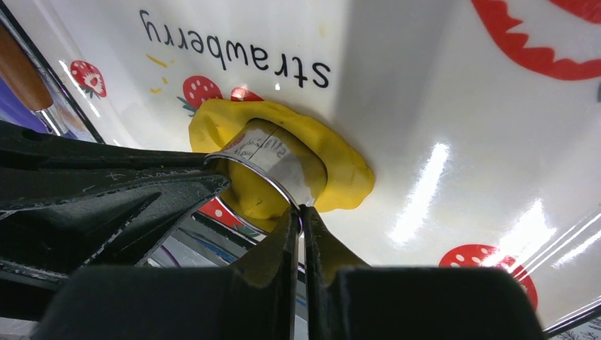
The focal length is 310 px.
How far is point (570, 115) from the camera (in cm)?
8.8
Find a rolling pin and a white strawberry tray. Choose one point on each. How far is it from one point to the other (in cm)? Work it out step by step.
Rolling pin: at (19, 74), depth ≈ 27.1 cm
White strawberry tray: at (451, 83), depth ≈ 9.9 cm
Difference across the image ≈ 30.7 cm
Depth difference = 27.1 - 9.9 = 17.2 cm
Total distance = √(difference across the image² + depth difference²) = √(30.7² + 17.2²) = 35.2 cm
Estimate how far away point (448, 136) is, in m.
0.113
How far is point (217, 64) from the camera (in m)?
0.150
